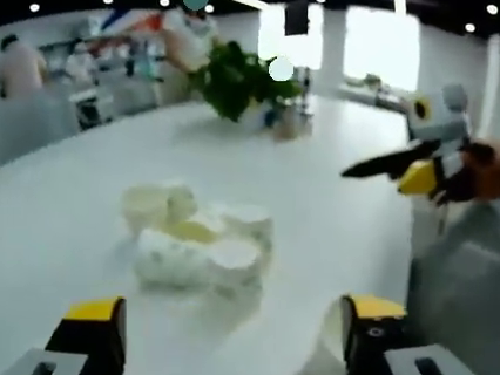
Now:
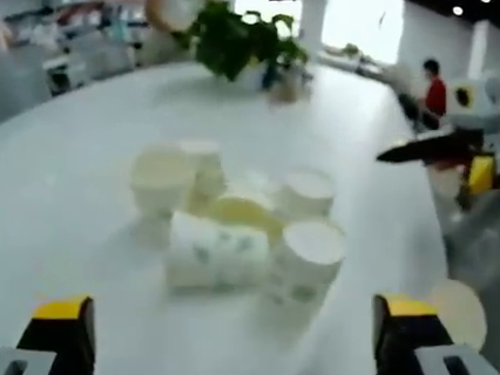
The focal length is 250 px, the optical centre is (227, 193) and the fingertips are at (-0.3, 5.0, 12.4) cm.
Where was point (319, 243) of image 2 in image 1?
[237, 253]
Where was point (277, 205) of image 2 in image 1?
[224, 228]
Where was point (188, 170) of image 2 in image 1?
[165, 201]
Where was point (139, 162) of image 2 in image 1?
[129, 192]
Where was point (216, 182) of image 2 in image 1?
[189, 210]
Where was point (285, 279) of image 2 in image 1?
[210, 280]
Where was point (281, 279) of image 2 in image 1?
[208, 280]
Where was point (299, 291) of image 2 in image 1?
[221, 291]
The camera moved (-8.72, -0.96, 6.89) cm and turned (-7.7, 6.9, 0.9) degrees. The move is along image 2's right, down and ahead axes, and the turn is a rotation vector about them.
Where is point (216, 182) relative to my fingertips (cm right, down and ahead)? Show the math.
Match in image 1: (189, 210)
Lens distortion: small
With the camera's turn undone = (189, 210) rotated by (7.7, -6.9, -0.9) degrees = (157, 177)
Shift in x = 157 − 216 = -59 px
Pixels from centre = 157 − 227 = -70 px
Depth = (focal length × move right − pixels from centre × move ahead) / shift = (250 × (-8.72) − (-70) × 6.89) / (-59) = (-2180 − (-482.3)) / (-59) = -1697.7 / (-59) = 28.8 cm
Right of the camera = (x − centre x) × depth / focal length = (216 − 227) × 28.8 / 250 = -1.3 cm
Down from the camera = (y − centre y) × depth / focal length = (182 − 193) × 28.8 / 250 = -1.3 cm
From the fingertips = (right, down, depth) − fingertips = (-1.3, -1.3, 28.8) − (-0.3, 5.0, 12.4) = (-1.0, -6.3, 16.4) cm
Between the fingers? no
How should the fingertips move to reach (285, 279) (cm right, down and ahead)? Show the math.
Match in image 1: (210, 280)
Lens distortion: small
With the camera's turn undone = (210, 280) rotated by (7.7, -6.9, -0.9) degrees = (182, 245)
Shift in x = 182 − 285 = -103 px
Pixels from centre = 182 − 227 = -45 px
Depth = (focal length × move right − pixels from centre × move ahead) / shift = (250 × (-8.72) − (-45) × 6.89) / (-103) = (-2180 − (-310.05)) / (-103) = -1869.95 / (-103) = 18.2 cm
Right of the camera ≈ 4.5 cm
Down from the camera ≈ 6.7 cm
From the fingertips = (right, down, depth) − fingertips = (4.5, 6.7, 18.2) − (-0.3, 5.0, 12.4) = (4.8, 1.7, 5.8) cm
Between the fingers? no
